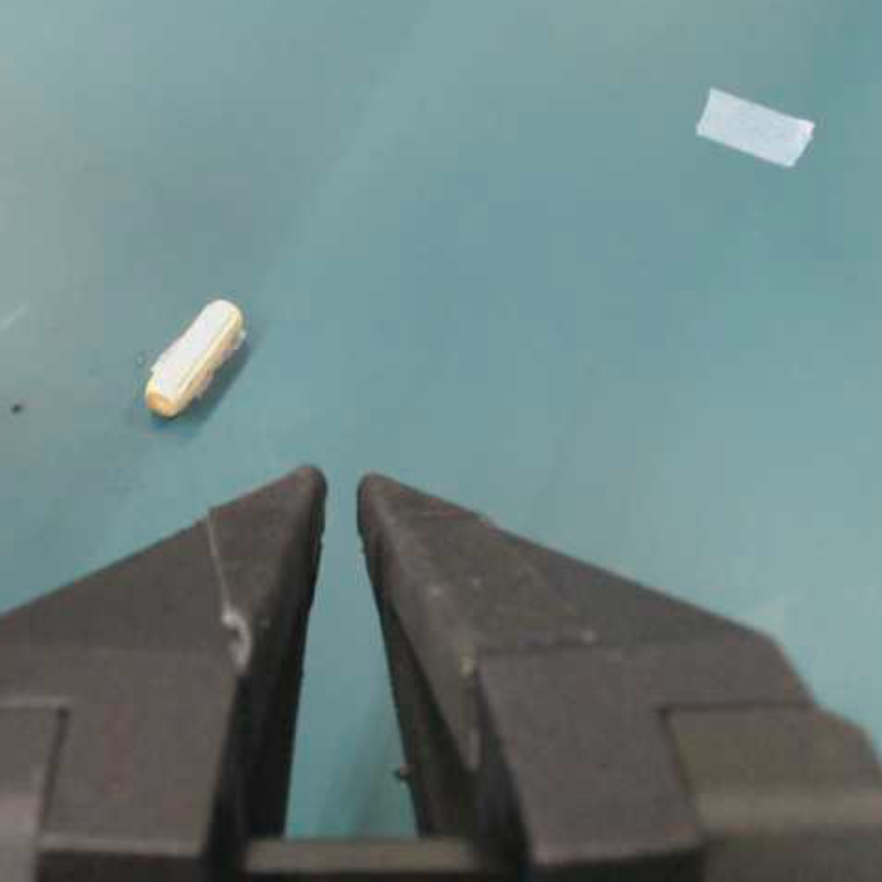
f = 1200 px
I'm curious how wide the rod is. 1.0 cm
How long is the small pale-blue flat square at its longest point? 2.8 cm
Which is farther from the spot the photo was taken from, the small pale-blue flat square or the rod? the small pale-blue flat square
